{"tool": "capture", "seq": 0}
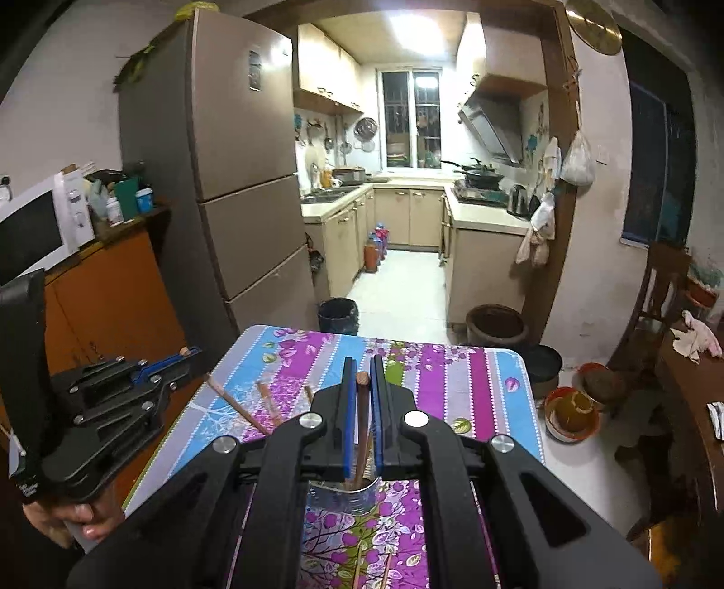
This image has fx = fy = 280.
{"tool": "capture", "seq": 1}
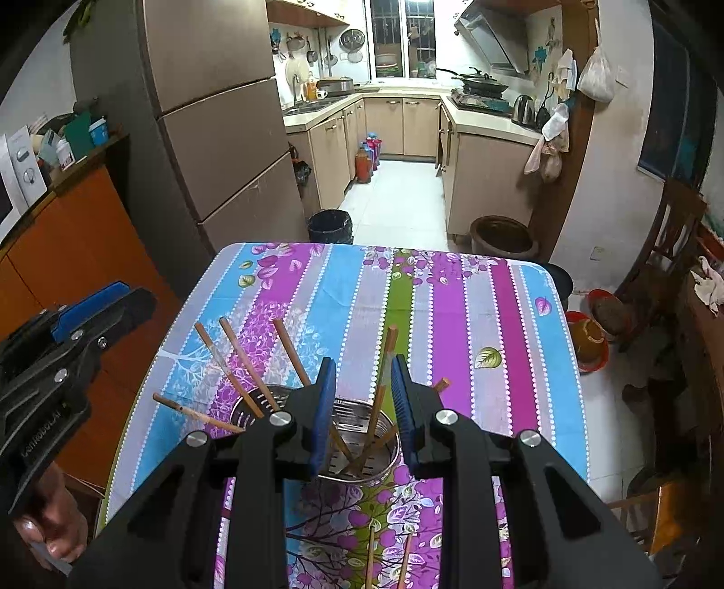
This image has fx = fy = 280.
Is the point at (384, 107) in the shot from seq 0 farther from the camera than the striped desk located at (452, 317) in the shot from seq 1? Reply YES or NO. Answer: YES.
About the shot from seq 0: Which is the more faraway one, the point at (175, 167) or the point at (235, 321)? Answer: point at (235, 321)
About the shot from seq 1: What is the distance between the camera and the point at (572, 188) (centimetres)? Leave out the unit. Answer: 94.9
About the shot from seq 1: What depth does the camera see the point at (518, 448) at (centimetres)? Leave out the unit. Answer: 6.2
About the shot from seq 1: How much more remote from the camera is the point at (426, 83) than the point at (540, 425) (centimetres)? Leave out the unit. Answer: 203.6
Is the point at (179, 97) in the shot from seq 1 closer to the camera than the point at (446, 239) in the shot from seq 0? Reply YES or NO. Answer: YES.
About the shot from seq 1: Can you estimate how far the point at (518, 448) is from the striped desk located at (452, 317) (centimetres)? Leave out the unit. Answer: 40.7
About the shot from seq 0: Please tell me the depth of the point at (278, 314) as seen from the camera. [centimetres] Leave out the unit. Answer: 118.2
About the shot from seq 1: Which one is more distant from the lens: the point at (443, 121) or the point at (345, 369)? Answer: point at (443, 121)
